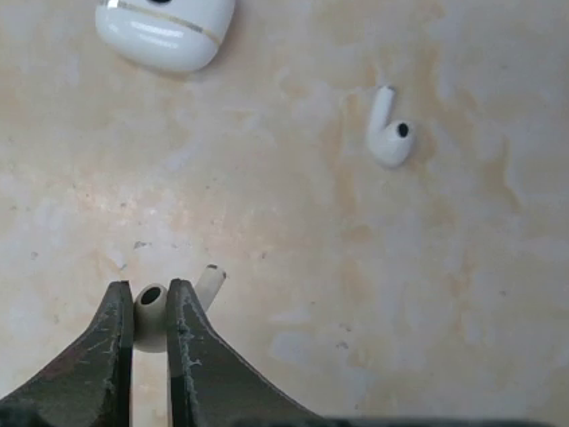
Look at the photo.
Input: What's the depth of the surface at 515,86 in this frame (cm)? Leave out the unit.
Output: 24.1
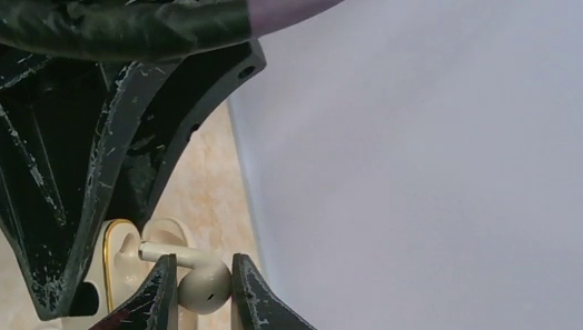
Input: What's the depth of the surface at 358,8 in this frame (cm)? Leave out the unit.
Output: 66.9
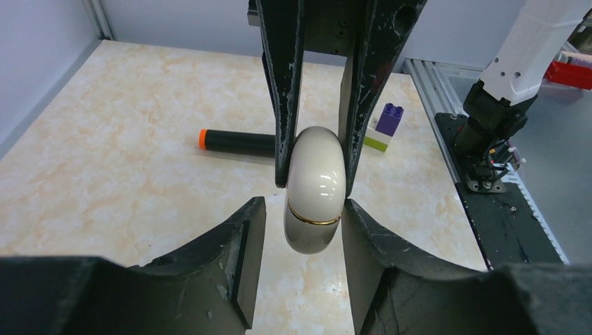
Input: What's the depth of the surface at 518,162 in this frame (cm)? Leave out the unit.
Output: 56.0
